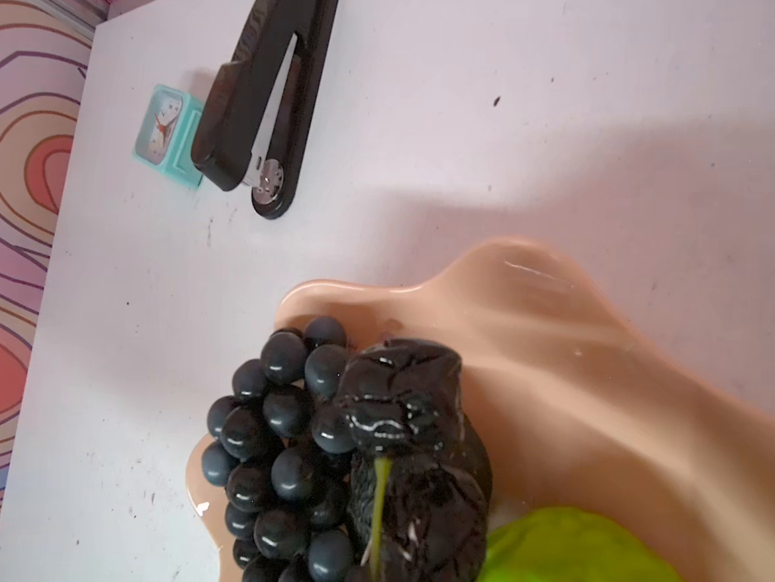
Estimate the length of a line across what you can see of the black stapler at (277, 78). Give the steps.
Actual size: about 5.9 cm
Opposite edges: (222, 65), (318, 88)
Apparent size = sqrt((318 - 222)^2 + (88 - 65)^2) = 99 px
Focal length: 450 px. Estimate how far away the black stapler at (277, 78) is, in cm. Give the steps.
Distance = focal length * actual size / apparent size = 450 * 5.9 / 99 = 26.8 cm
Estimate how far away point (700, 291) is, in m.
0.16
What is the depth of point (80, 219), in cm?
48.4
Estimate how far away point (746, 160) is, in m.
0.16
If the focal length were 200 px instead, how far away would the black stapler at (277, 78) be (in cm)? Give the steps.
Distance = focal length * actual size / apparent size = 200 * 5.9 / 99 = 11.9 cm
